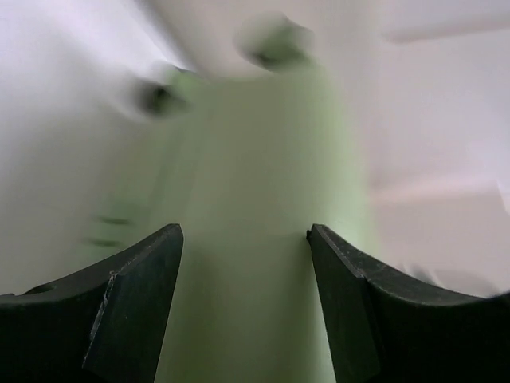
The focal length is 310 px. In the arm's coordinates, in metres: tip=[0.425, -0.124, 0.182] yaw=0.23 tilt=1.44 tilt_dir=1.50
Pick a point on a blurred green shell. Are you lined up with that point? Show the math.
Blurred green shell: at (247, 200)
Going straight down, the gripper lands at: (16, 257)
Offset right in the picture ≈ 0.015 m
Offset up in the picture ≈ 0.021 m
Picture right, in the arm's axes = (cos(yaw), sin(yaw)) = (cos(0.23), sin(0.23)) = (0.974, 0.228)
Picture up, in the arm's axes = (-sin(yaw), cos(yaw)) = (-0.228, 0.974)
Move = offset right × picture right + offset up × picture up = 0.015 × (0.974, 0.228) + 0.021 × (-0.228, 0.974) = (0.010, 0.024) m
New position = tip + move = (0.425, -0.124) + (0.010, 0.024) = (0.435, -0.100) m
Length of the move = √(0.010² + 0.024²) = 0.026 m
Lined up (within 0.02 m)? 0.026 ≥ 0.02, so no
